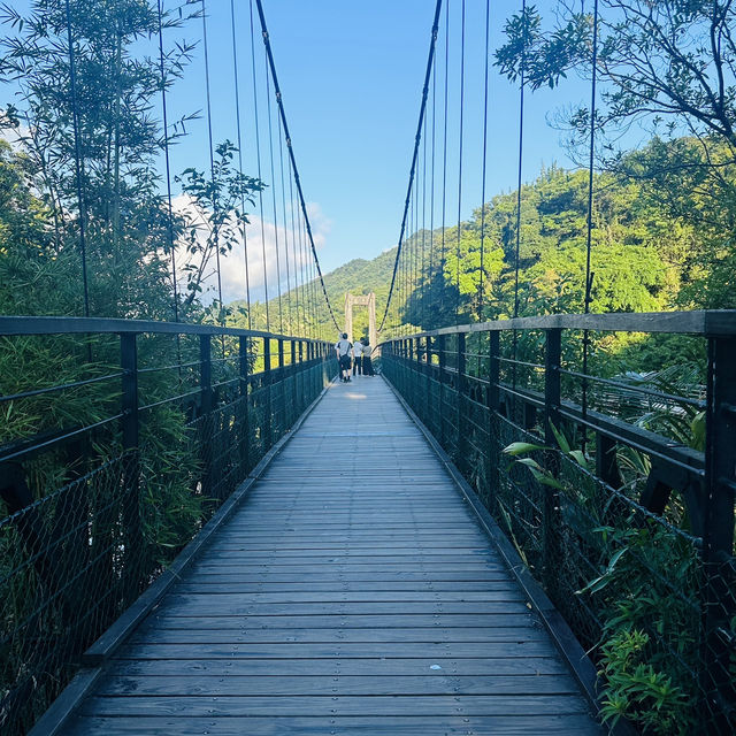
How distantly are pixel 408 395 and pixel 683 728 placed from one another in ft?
22.7

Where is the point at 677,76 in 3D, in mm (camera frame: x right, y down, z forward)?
(3168, -2980, 6656)

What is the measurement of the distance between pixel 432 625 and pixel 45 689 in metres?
1.00

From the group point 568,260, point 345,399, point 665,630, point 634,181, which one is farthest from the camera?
point 568,260

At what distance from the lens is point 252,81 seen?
9008 millimetres

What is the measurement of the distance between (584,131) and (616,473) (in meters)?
7.28

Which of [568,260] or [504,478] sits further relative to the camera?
[568,260]

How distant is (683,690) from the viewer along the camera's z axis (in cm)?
110

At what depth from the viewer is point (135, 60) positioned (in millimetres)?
5406

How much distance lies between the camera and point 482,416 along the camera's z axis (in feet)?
10.3

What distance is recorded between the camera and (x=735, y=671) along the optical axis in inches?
37.9

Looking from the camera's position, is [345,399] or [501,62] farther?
[345,399]

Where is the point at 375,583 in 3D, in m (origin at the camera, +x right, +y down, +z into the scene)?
(0.03, 0.72, 2.18)

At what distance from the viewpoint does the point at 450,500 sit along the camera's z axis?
3.29m

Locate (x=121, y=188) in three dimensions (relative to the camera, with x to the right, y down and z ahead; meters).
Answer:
(-2.04, -1.49, 5.39)

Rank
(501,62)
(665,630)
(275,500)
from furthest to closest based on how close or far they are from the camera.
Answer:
(501,62), (275,500), (665,630)

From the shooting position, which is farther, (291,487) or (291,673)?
(291,487)

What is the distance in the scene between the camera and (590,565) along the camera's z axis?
1512 mm

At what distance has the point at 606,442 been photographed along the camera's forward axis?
1563 mm

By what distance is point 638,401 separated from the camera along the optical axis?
2.44 meters

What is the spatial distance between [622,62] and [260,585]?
6.92 meters

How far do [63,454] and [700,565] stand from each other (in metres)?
1.58

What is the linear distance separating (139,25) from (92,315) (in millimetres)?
3814
